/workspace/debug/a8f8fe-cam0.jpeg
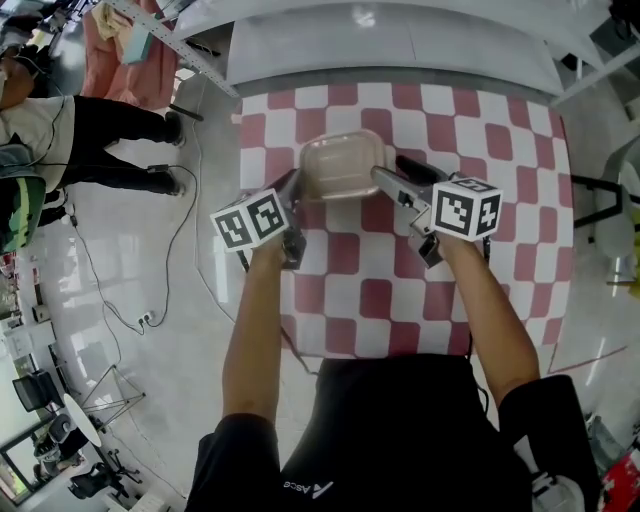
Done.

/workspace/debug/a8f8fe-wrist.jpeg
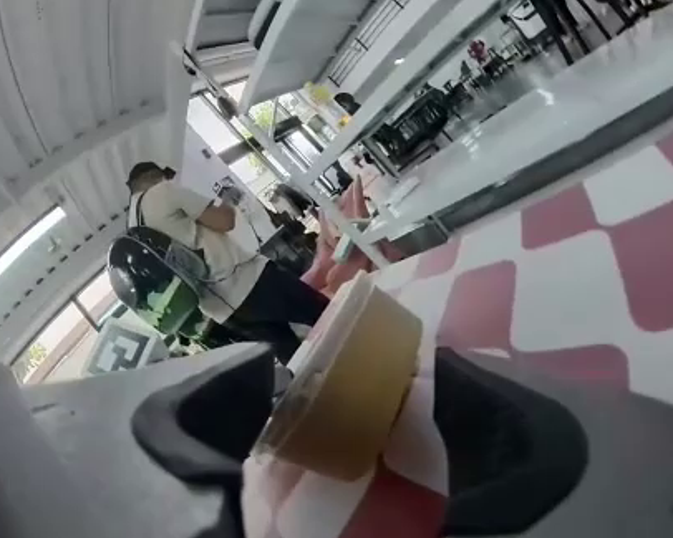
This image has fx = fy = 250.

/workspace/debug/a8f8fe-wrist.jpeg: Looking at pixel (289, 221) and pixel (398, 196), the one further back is pixel (289, 221).
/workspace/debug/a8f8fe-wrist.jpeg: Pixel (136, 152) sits 245 cm from the camera.
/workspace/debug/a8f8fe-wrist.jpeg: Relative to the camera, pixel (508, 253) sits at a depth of 21 cm.
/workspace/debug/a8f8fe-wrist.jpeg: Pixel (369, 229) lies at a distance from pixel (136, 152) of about 322 cm.
